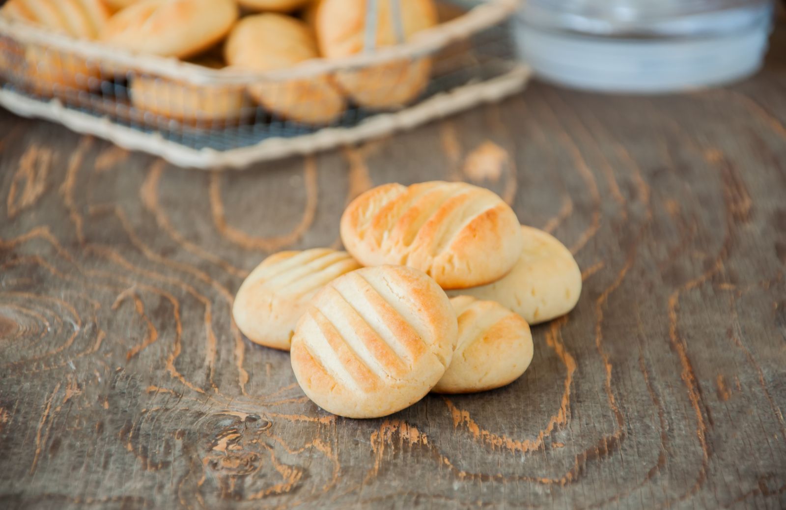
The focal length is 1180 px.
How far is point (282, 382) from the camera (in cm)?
37.1
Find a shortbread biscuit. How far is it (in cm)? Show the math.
Position in the image: (434, 232)
Endpoints: (341, 219), (520, 243)
Apparent size = sqrt((520 - 341)^2 + (243 - 219)^2) = 181 px
Actual size ≈ 5.8 cm
Distance = focal length * actual size / apparent size = 1180 * 5.8 / 181 = 37.8 cm
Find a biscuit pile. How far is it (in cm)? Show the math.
Position in the image: (407, 301)
Endpoints: (247, 335), (575, 262)
Apparent size = sqrt((575 - 247)^2 + (335 - 262)^2) = 336 px
Actual size ≈ 10.5 cm
Distance = focal length * actual size / apparent size = 1180 * 10.5 / 336 = 36.9 cm
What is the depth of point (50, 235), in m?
0.464
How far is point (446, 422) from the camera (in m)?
0.352
